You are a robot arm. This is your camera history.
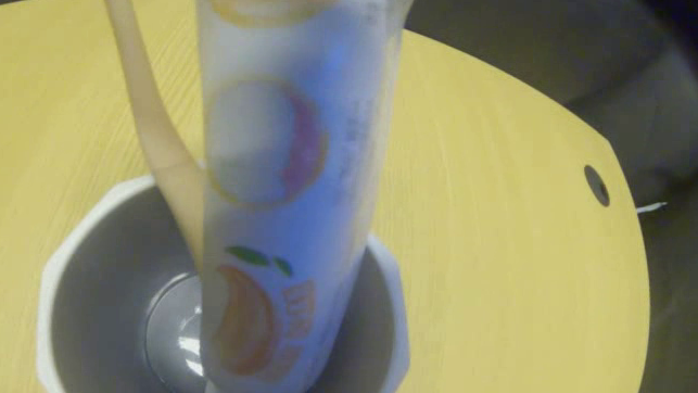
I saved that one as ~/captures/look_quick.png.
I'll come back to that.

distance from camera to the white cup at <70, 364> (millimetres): 44
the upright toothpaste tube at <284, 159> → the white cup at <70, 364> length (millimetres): 61
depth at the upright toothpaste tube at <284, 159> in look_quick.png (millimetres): 44
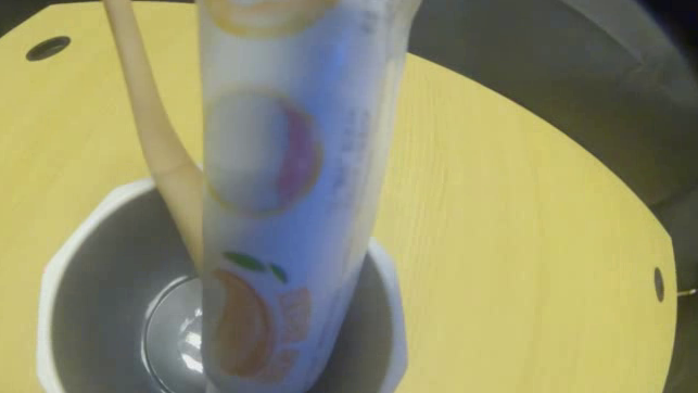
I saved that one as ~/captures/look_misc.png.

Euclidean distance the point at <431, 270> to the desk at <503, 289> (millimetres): 77
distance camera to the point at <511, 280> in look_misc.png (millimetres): 280
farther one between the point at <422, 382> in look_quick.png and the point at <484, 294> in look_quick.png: point at <484, 294> in look_quick.png
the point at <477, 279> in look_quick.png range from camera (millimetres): 201
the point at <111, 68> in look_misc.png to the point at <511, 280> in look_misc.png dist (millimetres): 445
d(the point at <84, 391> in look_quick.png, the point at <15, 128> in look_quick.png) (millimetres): 215
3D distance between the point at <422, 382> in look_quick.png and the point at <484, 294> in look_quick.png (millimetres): 71
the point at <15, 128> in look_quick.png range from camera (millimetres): 147
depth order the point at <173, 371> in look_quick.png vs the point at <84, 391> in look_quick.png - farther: point at <173, 371> in look_quick.png
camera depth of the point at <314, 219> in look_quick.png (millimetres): 49
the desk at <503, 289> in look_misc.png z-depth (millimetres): 272
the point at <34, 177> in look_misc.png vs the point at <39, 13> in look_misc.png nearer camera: point at <34, 177> in look_misc.png
